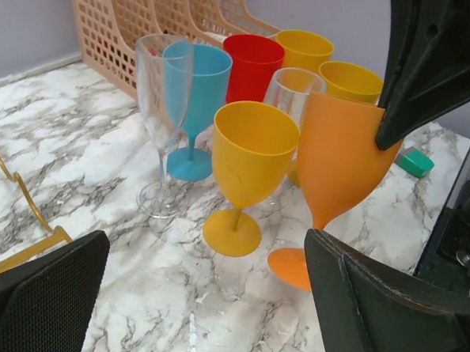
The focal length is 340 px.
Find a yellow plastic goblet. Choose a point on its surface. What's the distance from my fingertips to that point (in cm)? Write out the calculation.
Where the fingertips would meet: pixel (205, 237), depth ≈ 14.9 cm
Yellow plastic goblet: pixel (229, 227), depth ≈ 44.0 cm
Forward = object depth − fingertip depth = 44.0 − 14.9 = 29.1 cm
Right of the fingertips ≈ 1.7 cm
Down from the fingertips ≈ 2.4 cm
Distance = √(forward² + right² + down²) = √(29.1² + 1.7² + 2.4²) = 29.2 cm
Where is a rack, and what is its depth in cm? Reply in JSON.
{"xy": [113, 21], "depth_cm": 56.5}
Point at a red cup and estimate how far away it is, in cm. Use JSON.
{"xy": [255, 51], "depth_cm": 48.3}
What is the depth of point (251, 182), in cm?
32.1
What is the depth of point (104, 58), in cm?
63.9
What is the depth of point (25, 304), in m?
0.085
